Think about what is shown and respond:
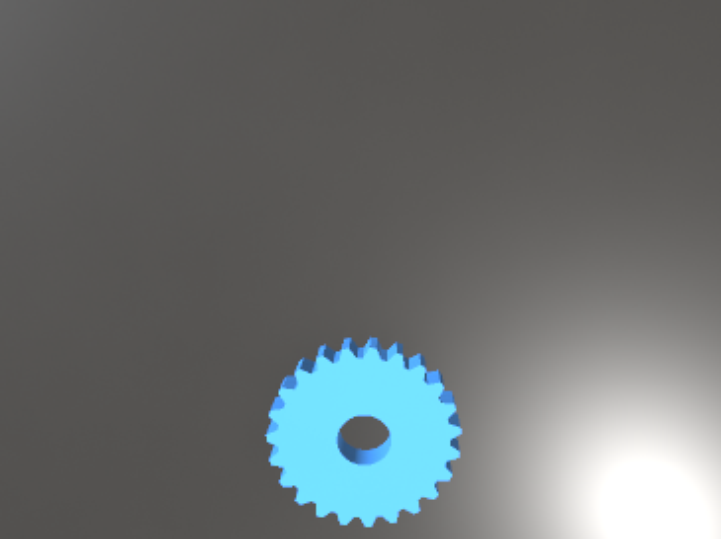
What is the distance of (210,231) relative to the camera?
0.565ft

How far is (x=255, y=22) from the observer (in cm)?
16.4

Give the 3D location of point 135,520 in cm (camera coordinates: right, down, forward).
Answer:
(-5.3, 6.0, 18.7)

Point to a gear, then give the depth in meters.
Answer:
[354,468], 0.173 meters

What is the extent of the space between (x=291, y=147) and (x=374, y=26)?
0.095 feet

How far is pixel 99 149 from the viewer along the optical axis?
0.170m

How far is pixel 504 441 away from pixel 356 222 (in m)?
0.061

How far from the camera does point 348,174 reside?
169 millimetres

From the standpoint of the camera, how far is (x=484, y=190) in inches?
6.61

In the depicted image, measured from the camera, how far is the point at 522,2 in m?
0.160

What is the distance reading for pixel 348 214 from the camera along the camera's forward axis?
0.559ft

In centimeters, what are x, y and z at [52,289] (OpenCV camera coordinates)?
(-6.6, 0.5, 17.6)

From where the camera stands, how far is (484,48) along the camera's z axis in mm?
162
